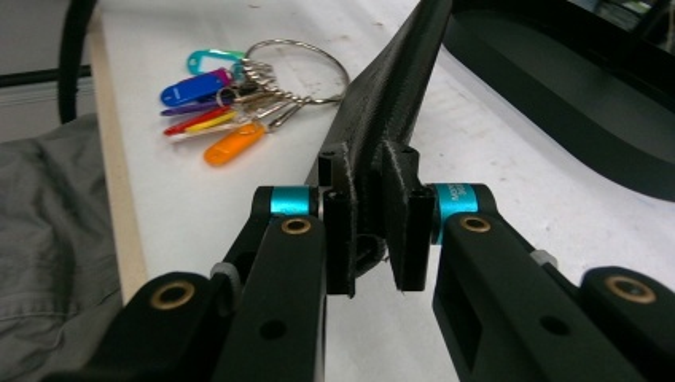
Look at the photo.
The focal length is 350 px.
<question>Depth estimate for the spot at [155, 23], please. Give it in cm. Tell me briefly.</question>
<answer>Approximately 33.4 centimetres.</answer>
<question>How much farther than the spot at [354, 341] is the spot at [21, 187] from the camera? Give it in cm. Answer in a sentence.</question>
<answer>The gap is 12.2 centimetres.</answer>
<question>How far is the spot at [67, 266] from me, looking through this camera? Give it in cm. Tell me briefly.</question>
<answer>26.1 centimetres.</answer>
